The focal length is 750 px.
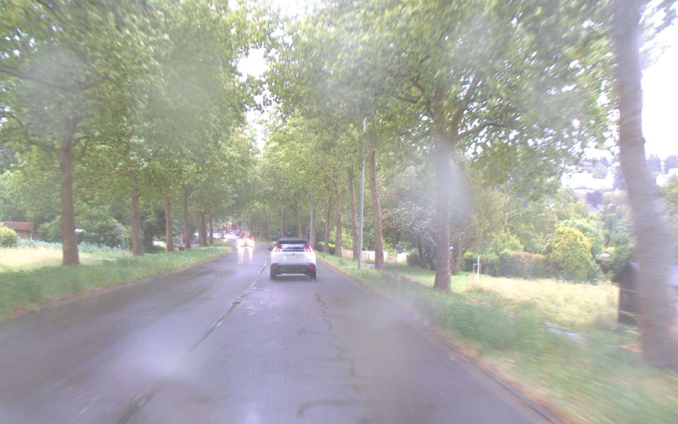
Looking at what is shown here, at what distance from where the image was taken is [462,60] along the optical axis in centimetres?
1951

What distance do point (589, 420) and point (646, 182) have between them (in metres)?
4.20

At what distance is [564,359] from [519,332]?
3.18ft

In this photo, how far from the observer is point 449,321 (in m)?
12.4

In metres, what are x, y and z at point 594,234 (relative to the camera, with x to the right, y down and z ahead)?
(22.61, 1.93, 67.03)

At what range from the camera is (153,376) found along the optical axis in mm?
8339

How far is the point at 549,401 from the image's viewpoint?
7.21 meters

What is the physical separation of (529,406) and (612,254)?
5536 cm

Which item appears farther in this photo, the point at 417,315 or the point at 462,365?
the point at 417,315

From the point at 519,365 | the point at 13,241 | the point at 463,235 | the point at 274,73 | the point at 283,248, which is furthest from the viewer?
the point at 13,241

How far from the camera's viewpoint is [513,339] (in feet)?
32.7

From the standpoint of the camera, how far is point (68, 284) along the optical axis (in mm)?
18064

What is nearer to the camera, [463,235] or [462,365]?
[462,365]

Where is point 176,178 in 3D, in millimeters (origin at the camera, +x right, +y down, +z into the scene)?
(-11312, -2192, 52280)

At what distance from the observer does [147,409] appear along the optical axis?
672cm

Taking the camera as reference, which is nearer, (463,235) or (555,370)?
(555,370)

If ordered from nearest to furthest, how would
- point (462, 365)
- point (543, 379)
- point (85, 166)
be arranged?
point (543, 379) → point (462, 365) → point (85, 166)

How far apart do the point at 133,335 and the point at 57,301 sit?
17.7 feet

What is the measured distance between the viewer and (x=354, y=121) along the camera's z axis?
90.0 ft

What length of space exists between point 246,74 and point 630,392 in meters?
21.7

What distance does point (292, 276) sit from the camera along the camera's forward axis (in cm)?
2799

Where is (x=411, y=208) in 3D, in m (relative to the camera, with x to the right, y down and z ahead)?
(6.05, -0.29, 62.86)

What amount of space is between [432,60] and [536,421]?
13.1 meters
